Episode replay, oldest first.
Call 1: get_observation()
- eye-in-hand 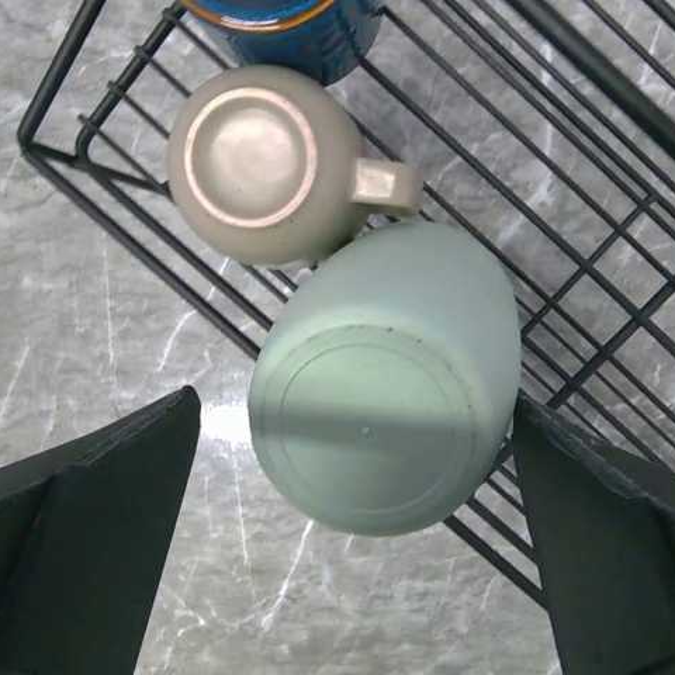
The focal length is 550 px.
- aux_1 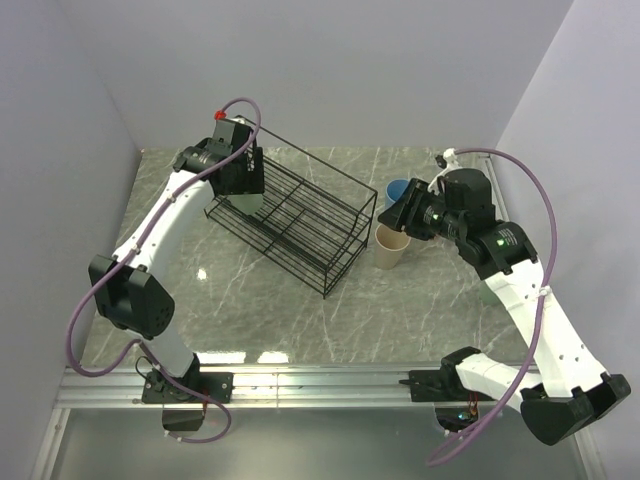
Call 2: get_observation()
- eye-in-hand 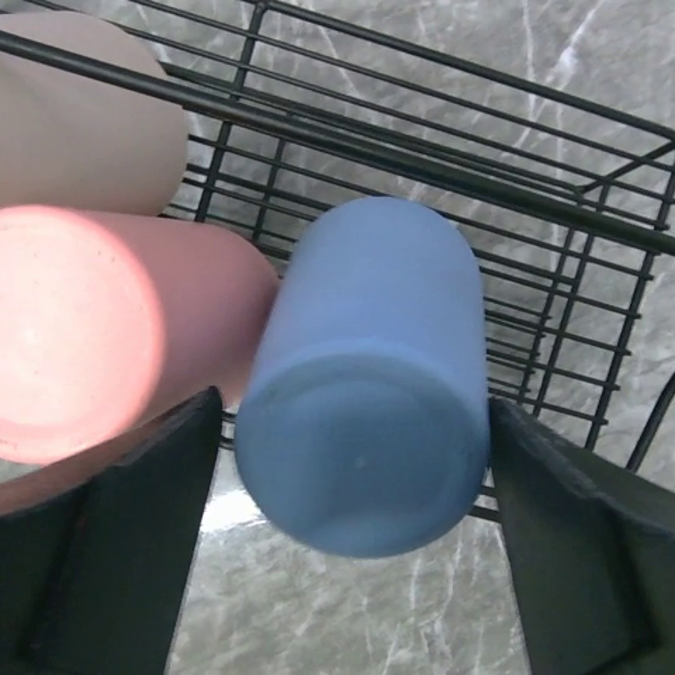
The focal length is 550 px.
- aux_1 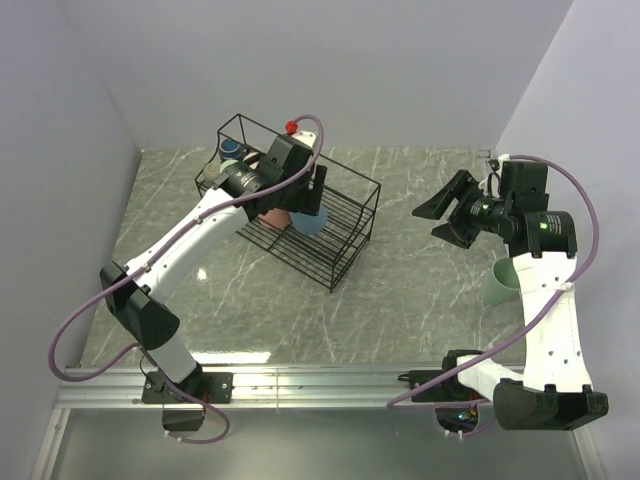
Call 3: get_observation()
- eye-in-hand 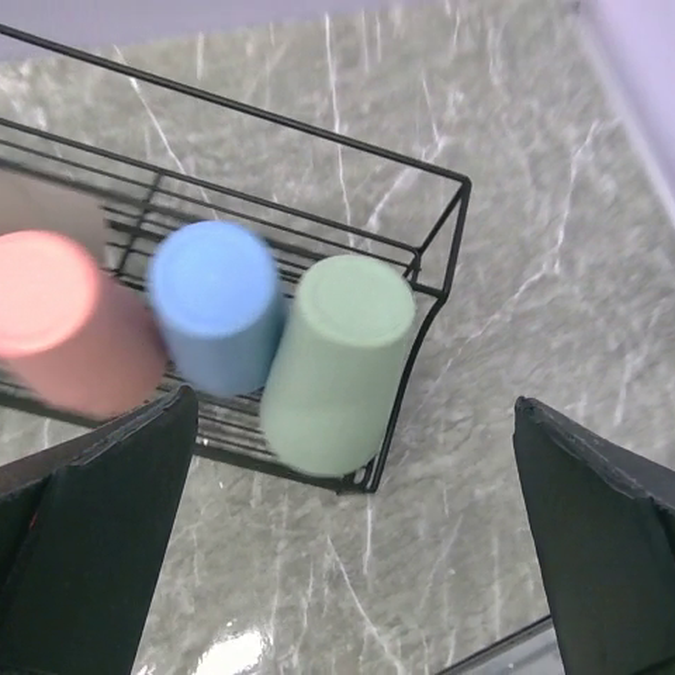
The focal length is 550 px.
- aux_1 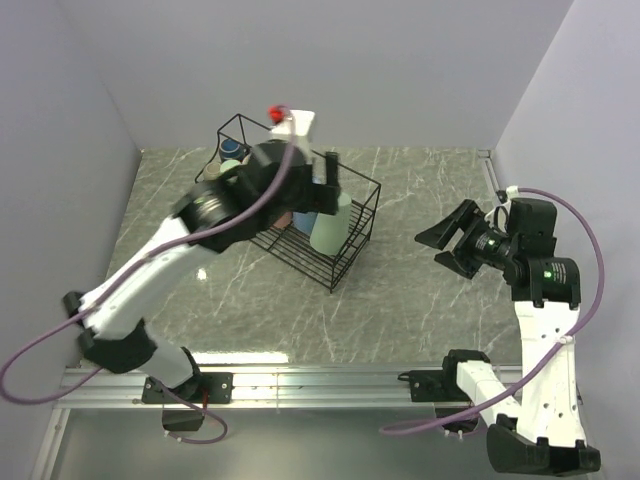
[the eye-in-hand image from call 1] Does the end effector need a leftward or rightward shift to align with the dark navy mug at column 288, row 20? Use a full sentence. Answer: Measured against the claw, the dark navy mug at column 288, row 20 lies left.
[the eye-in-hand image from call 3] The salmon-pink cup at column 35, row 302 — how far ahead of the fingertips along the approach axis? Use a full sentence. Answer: Along the tool axis, the salmon-pink cup at column 35, row 302 sits beyond the tool tip by 0.087 meters.
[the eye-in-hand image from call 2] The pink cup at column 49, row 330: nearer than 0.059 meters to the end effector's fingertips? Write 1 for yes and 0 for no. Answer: 0
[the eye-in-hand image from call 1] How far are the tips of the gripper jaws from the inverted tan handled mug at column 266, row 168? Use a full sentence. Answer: The gap from the gripper tips to the inverted tan handled mug at column 266, row 168 is around 0.074 meters.
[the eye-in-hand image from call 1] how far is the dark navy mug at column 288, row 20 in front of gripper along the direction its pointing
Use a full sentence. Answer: For the fingertips to be even with the dark navy mug at column 288, row 20, the arm must advance 0.085 meters.
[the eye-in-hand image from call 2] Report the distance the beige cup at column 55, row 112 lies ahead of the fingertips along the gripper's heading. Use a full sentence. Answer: Only counting the approach direction, the beige cup at column 55, row 112 is forward of the fingertip plane by 0.072 meters.
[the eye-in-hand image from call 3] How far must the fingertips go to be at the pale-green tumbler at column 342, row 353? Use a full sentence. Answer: Distance from the claw tips to the pale-green tumbler at column 342, row 353 is estimated at 0.118 meters.
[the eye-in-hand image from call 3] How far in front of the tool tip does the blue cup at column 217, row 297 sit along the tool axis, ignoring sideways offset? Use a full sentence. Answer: The forward distance from the fingertips along the gripper's pointing direction to the blue cup at column 217, row 297 is 0.102 meters.
